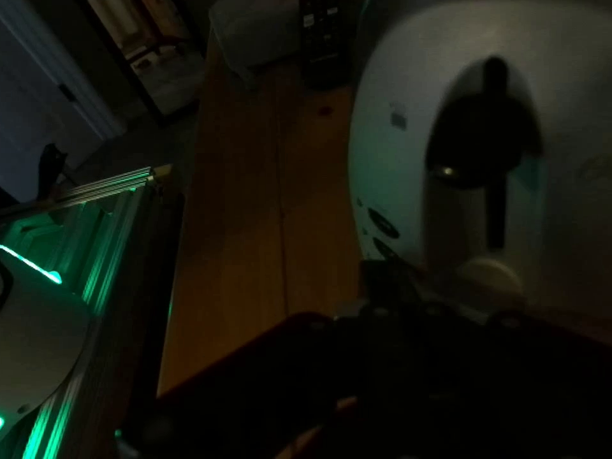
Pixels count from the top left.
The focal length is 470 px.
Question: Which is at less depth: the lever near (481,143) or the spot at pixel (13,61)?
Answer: The lever near (481,143)

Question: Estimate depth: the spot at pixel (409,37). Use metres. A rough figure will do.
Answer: 0.12 metres

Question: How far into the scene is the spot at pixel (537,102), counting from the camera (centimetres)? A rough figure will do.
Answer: 10 centimetres

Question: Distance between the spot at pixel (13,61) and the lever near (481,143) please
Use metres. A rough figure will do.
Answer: 2.22 metres

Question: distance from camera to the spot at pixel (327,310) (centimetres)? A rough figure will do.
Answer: 26 centimetres

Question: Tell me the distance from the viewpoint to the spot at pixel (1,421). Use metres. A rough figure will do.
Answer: 0.39 metres

